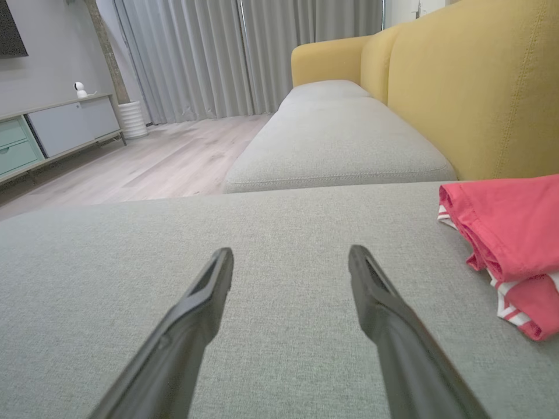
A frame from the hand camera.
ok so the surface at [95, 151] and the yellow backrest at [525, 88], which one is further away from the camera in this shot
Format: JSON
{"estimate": "surface at [95, 151]"}
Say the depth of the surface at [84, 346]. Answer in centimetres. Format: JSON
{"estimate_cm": 23.9}
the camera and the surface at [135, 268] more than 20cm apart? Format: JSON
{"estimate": true}
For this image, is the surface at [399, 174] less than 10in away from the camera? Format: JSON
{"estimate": false}
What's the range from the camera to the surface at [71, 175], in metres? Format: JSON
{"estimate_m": 2.266}
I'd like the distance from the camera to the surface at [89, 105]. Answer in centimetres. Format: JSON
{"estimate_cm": 260.7}
